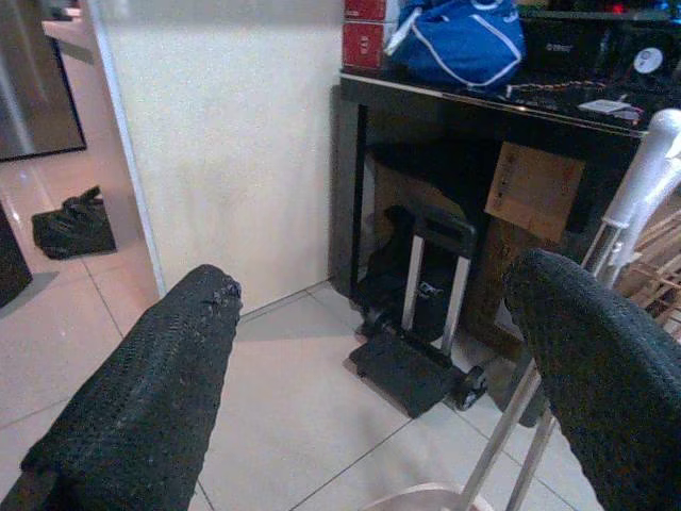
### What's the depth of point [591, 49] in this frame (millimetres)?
Maybe 999 millimetres.

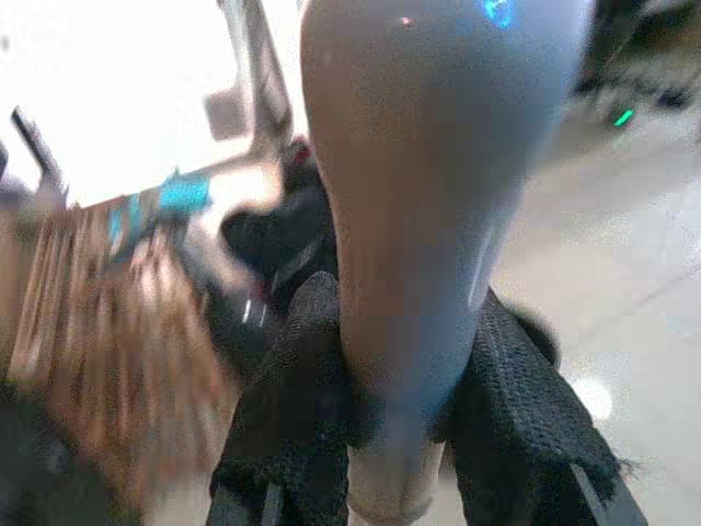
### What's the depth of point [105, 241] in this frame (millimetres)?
Maybe 915 millimetres.

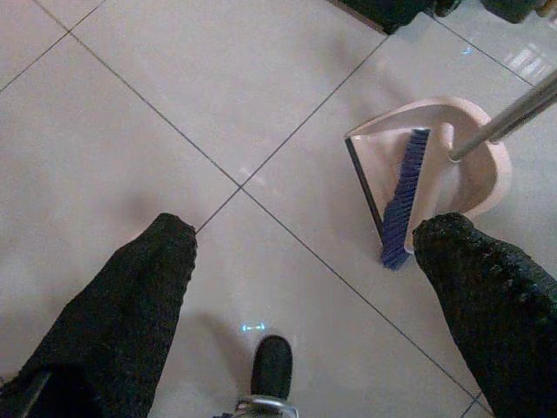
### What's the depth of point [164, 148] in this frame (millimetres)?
Maybe 708 millimetres.

